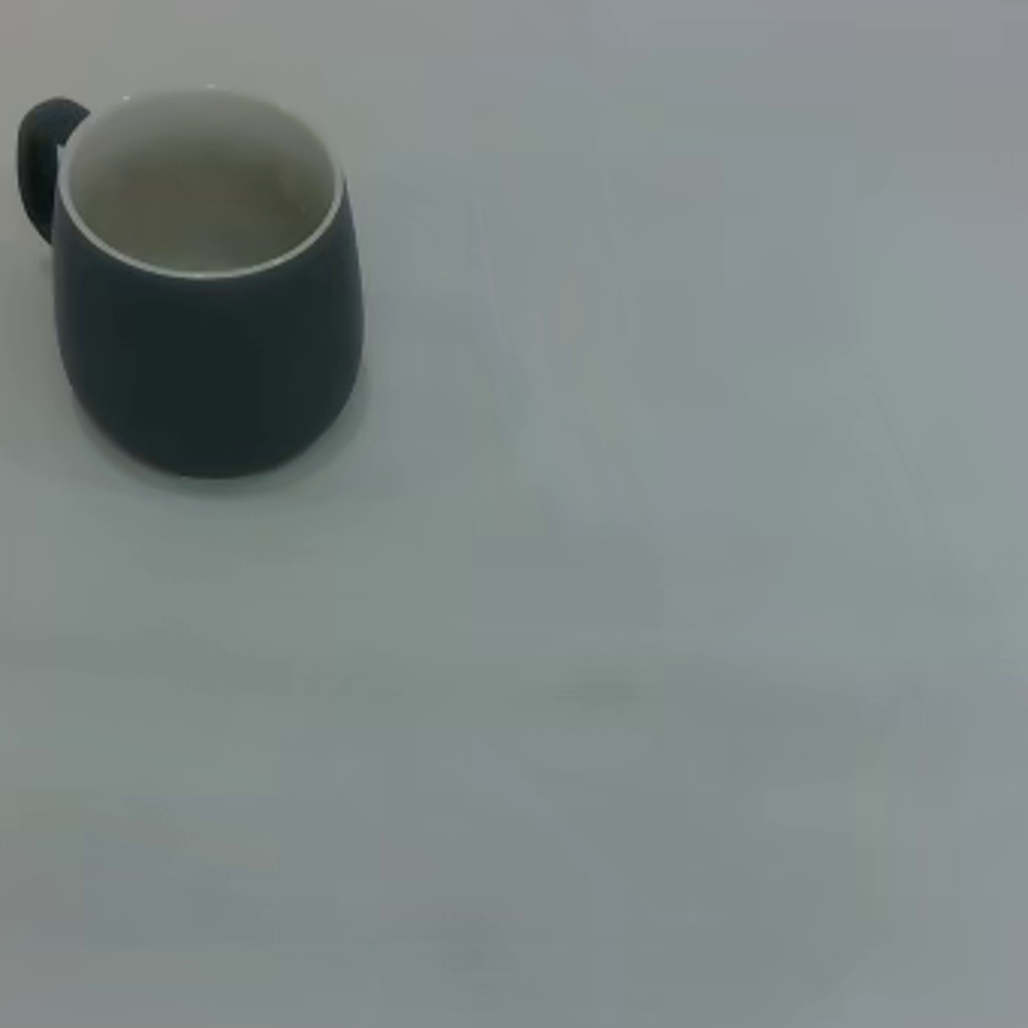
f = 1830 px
Prompt: Planning a pinch grasp: is the rounded dark blue-grey mug seen at <209, 293> narrower than the 20 centimetres finger gap? (yes/no)
Response: Yes.

